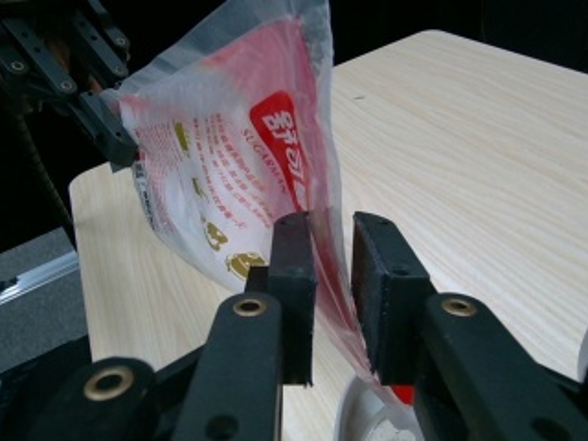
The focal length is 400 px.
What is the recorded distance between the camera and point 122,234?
0.413 meters

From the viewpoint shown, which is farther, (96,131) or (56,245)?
(56,245)

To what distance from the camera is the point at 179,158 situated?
0.613 ft

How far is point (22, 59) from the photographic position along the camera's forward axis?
0.664 ft

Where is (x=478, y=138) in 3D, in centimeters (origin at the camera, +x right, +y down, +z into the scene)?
(19.3, -8.6, 41.5)

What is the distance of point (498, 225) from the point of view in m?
0.329

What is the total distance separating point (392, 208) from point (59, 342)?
108.5 centimetres

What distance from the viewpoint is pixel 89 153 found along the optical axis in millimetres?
1181

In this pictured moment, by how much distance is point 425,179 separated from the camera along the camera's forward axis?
38.6cm

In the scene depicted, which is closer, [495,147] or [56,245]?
[495,147]

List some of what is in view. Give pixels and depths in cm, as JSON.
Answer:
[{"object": "pouch", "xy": [230, 157], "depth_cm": 15.8}]

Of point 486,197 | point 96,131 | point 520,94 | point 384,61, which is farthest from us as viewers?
point 384,61

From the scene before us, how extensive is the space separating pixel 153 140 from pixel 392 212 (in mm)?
228

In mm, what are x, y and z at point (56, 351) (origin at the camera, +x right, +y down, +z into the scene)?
(-256, 142, 430)

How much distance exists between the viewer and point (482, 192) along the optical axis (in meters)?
0.360

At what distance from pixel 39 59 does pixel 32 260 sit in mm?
1375

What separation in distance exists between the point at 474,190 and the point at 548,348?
0.513 feet

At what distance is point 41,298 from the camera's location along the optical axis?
4.009 feet
